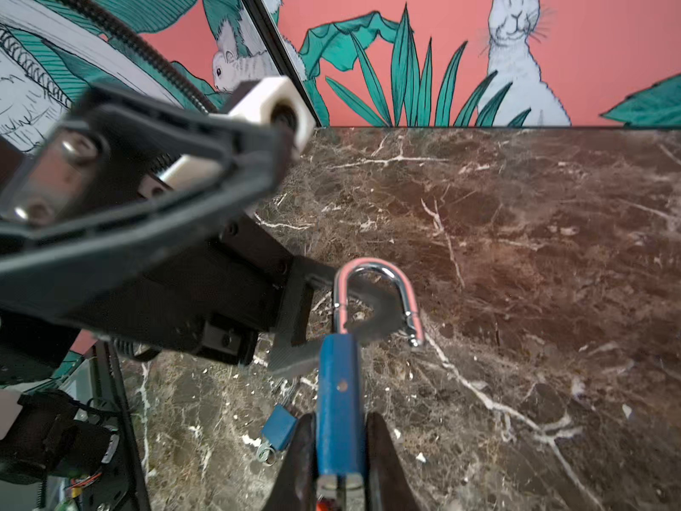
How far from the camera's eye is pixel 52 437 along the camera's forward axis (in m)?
0.339

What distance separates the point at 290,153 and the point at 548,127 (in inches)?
21.72

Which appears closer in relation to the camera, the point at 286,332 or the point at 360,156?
the point at 286,332

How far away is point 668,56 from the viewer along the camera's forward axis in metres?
0.340

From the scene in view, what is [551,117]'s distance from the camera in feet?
1.496

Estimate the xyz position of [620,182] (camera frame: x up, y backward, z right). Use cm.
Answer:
(7.8, -33.4, 32.0)

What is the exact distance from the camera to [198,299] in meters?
0.125

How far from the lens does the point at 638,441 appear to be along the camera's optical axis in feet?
0.681

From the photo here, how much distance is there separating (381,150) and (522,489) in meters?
0.535

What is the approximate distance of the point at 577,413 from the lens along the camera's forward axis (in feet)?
0.757

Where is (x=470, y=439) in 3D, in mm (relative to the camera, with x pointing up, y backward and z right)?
(-152, -249, 115)

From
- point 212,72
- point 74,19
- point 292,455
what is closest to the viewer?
point 292,455

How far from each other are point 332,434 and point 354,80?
2.356ft

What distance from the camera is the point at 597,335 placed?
257mm

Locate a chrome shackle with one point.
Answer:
(370, 263)

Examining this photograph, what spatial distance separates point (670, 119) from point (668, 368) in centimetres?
32.6

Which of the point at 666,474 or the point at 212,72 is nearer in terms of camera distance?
the point at 666,474

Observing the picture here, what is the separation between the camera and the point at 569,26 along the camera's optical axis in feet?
1.237
